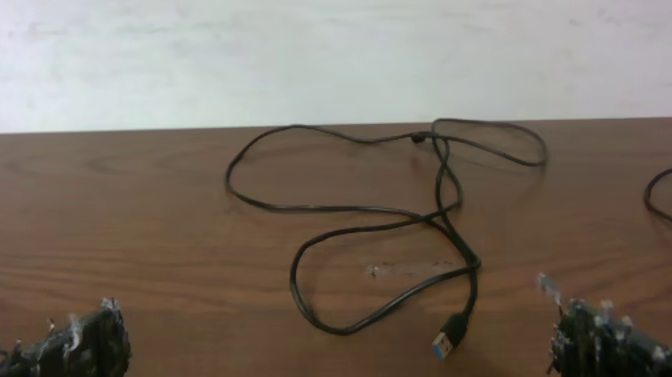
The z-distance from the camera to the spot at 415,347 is 0.29 metres.
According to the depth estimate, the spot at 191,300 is 0.34 metres from the camera.
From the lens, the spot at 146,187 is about 0.49 metres away.
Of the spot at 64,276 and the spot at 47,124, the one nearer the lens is the spot at 64,276.
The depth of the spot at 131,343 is 0.30 metres.
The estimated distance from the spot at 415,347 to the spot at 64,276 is 0.30 metres.
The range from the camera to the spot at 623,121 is 0.59 metres.
